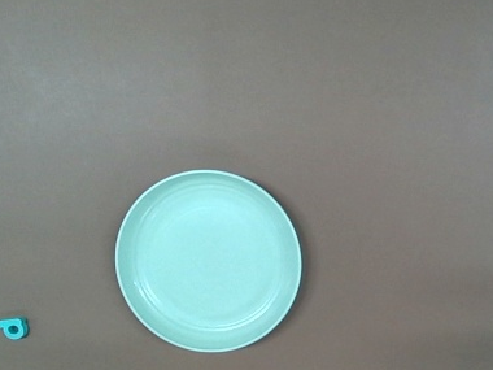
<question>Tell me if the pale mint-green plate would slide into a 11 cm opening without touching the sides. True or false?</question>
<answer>false</answer>
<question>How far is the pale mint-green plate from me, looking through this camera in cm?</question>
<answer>55.5</answer>
